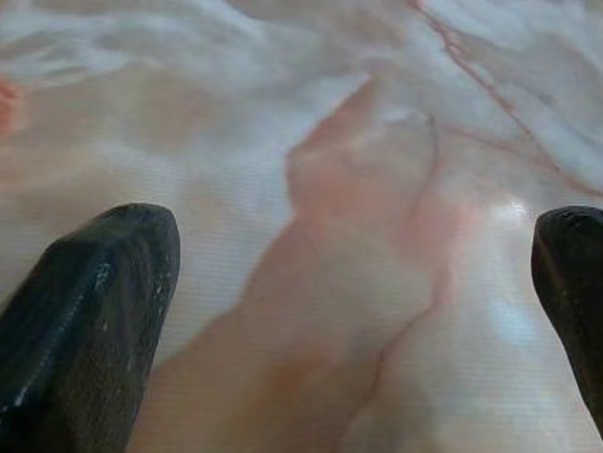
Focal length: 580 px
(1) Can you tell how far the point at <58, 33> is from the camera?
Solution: The depth is 167 millimetres.
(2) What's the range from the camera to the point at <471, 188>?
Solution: 174 millimetres from the camera.
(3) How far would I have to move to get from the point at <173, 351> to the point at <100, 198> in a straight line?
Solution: Just about 42 millimetres.
